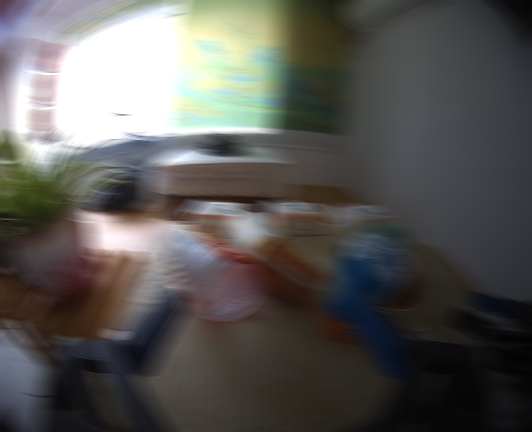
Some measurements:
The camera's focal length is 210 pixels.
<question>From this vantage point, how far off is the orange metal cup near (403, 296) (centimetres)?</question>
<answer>25.3</answer>
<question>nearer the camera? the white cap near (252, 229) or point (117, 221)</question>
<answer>white cap near (252, 229)</answer>
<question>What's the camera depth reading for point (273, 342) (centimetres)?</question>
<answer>20.6</answer>
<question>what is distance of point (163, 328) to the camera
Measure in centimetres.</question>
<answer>7.9</answer>
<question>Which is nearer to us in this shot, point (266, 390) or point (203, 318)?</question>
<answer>point (266, 390)</answer>
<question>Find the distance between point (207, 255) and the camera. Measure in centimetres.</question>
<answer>21.7</answer>
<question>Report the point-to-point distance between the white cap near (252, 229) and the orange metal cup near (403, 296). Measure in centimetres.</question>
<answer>25.0</answer>
